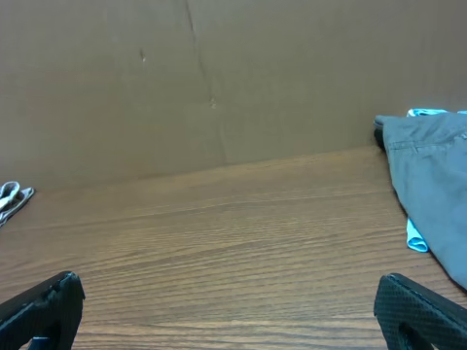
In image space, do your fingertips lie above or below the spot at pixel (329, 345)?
The fingertips appear above the spot at pixel (329, 345) in the photo.
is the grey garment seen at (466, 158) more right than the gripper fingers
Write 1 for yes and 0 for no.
1
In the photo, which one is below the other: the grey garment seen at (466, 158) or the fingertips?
In the photo, the fingertips are below the grey garment seen at (466, 158).
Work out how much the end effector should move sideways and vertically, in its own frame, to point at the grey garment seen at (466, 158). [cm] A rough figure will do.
It's 30 cm right and 8 cm down.
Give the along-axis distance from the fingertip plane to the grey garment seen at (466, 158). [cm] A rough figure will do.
Still 30 cm.
